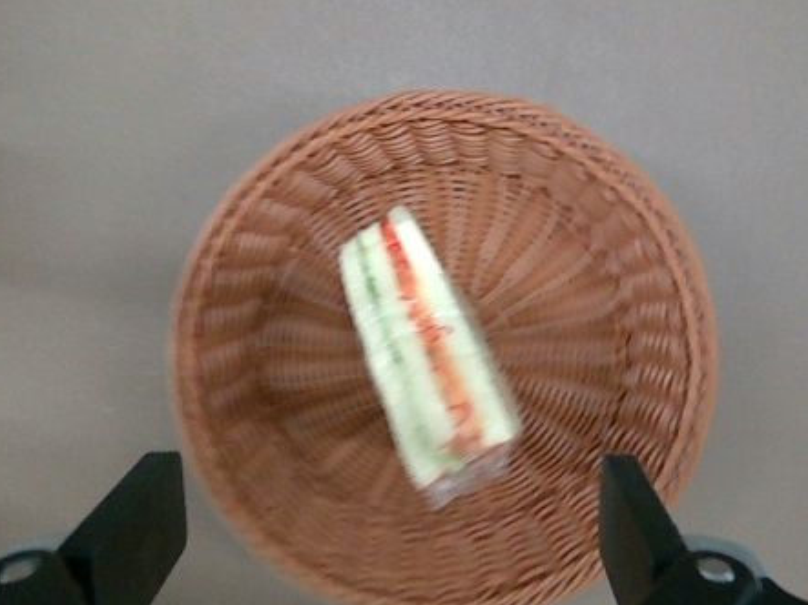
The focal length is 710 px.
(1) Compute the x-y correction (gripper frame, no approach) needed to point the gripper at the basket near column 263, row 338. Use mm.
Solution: Go 96 mm left and 48 mm down.
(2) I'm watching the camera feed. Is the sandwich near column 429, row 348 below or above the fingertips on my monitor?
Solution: The sandwich near column 429, row 348 appears above the fingertips in the picture.
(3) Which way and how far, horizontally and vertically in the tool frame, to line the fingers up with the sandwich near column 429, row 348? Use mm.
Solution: Shift 3 mm right and 27 mm down.
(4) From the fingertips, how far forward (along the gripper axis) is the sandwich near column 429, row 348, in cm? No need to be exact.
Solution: Looks like 16 cm.
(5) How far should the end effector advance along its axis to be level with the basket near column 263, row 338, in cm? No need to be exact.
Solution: Something like 25 cm.
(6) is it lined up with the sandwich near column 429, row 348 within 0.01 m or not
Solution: Nope
